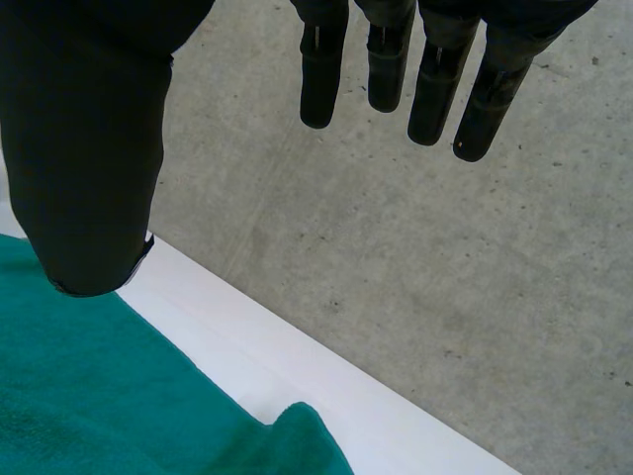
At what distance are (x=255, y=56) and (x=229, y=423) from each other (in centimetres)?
60.3

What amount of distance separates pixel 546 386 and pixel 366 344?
28.4 centimetres

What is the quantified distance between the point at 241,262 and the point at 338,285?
19.1 centimetres

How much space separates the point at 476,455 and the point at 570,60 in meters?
0.611

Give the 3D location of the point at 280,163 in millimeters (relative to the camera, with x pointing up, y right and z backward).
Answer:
(127, -59, -706)

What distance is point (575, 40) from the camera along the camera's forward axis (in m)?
0.564

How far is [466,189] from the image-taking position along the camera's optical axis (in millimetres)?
618

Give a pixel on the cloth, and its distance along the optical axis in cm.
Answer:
(110, 397), 35.8 cm

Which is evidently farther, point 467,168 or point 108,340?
point 467,168

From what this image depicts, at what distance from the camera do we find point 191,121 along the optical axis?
2.472 feet

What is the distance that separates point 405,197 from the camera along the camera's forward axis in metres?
0.646

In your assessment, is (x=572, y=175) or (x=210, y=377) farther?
(x=572, y=175)

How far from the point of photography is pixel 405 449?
1.693 ft

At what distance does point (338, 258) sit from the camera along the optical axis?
2.245 ft

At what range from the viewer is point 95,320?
1.454 feet

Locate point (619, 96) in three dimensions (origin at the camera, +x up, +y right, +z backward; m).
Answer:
(0.197, 0.438, -0.552)

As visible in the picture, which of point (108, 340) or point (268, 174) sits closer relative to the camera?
point (108, 340)

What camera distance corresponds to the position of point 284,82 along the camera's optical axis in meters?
0.695
